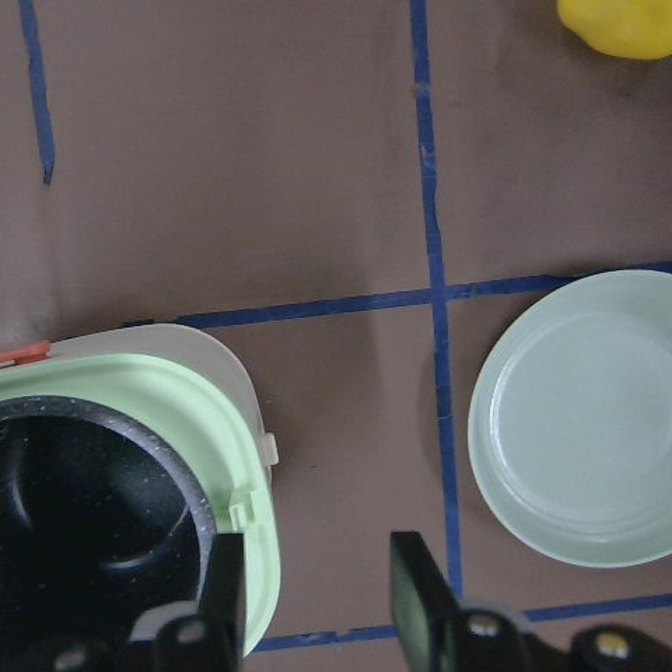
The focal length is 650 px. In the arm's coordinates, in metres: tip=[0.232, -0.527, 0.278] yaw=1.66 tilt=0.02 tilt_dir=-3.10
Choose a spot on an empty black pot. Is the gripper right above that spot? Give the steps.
Empty black pot: at (48, 524)
Going straight down, the gripper lands at: (287, 385)
Error right in the image ≈ -0.144 m
Error up in the image ≈ -0.069 m
Image right, in the arm's axes = (cos(yaw), sin(yaw)) = (cos(1.66), sin(1.66)) = (-0.089, 0.996)
Image up, in the arm's axes = (-sin(yaw), cos(yaw)) = (-0.996, -0.089)
Move = error right × image right + error up × image up = -0.144 × (-0.089, 0.996) + (-0.069) × (-0.996, -0.089) = (0.082, -0.137) m
New position = tip + move = (0.232, -0.527) + (0.082, -0.137) = (0.314, -0.664) m
Length of the move = √(0.082² + (-0.137)²) = 0.160 m
Lined up (within 0.02 m)? 0.160 ≥ 0.02, so no
